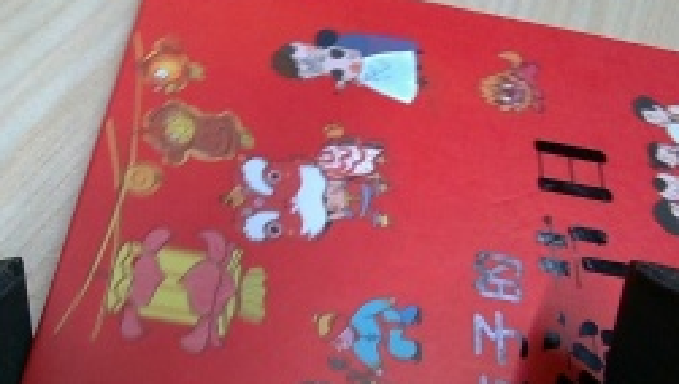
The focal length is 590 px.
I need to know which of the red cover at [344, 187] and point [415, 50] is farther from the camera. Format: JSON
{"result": "point [415, 50]"}
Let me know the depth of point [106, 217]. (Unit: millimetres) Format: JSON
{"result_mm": 89}
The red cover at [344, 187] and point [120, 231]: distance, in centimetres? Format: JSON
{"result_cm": 3.7}
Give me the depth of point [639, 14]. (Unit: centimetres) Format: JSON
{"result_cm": 17.5}
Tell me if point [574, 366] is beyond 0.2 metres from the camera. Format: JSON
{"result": false}
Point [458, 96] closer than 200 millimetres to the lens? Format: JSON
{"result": true}
